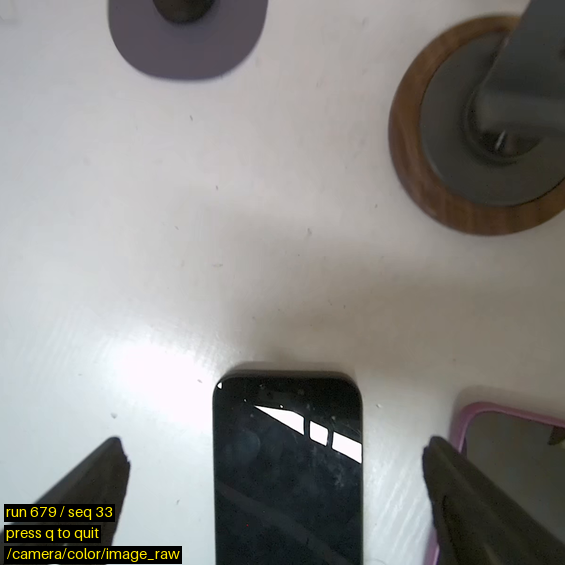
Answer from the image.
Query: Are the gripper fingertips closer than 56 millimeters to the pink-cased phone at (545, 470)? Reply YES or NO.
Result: NO.
